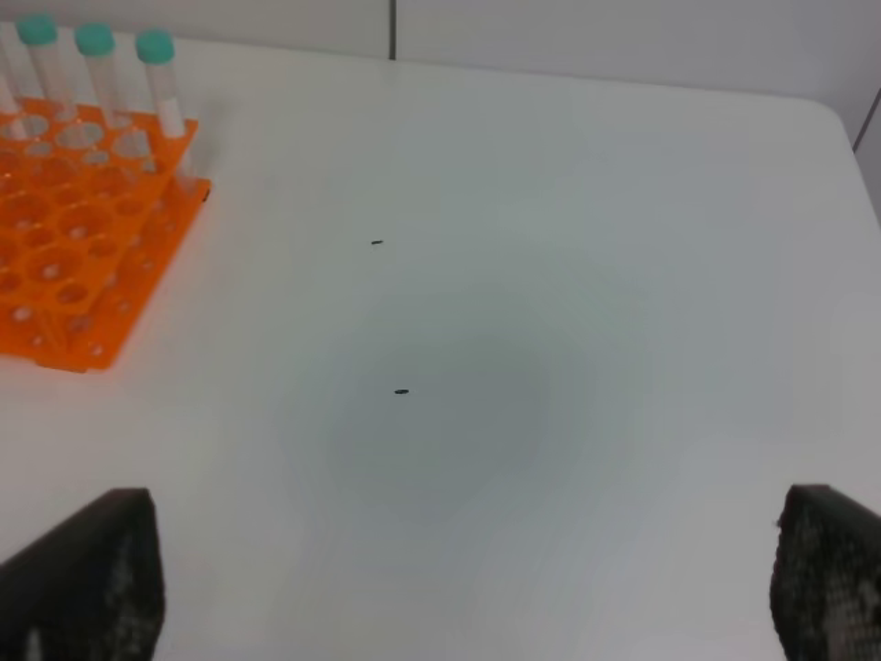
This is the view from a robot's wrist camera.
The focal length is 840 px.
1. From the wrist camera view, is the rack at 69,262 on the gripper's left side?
yes
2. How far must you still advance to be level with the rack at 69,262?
0.328 m
